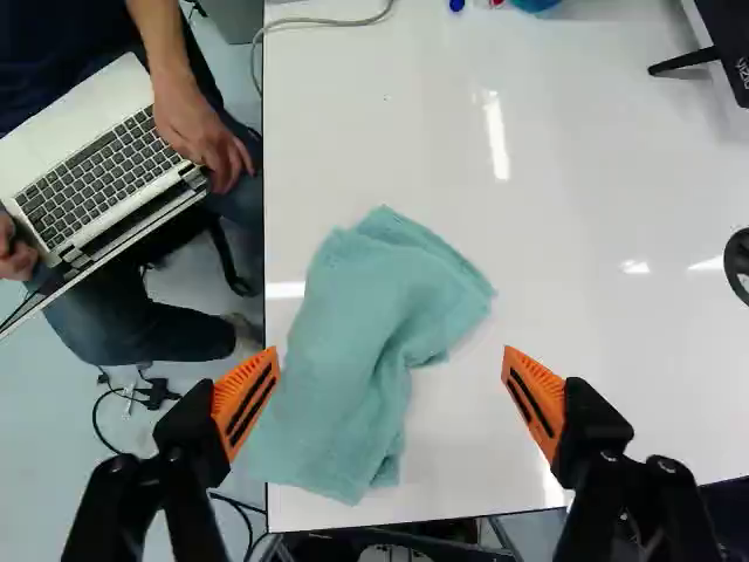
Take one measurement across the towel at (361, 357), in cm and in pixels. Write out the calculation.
Real size ≈ 24.1 cm
Edges: (292, 485), (430, 231)
Size in the image = sqrt((430 - 292)^2 + (485 - 231)^2) = 289 px
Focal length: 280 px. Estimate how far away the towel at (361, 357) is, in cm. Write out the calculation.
Depth = focal length * real size / size in the image = 280 * 24.1 / 289 = 23.3 cm
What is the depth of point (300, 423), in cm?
21.2
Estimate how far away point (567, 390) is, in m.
0.108
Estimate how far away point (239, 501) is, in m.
0.924
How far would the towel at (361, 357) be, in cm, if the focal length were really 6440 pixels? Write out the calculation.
Depth = focal length * real size / size in the image = 6440 * 24.1 / 289 = 537.0 cm
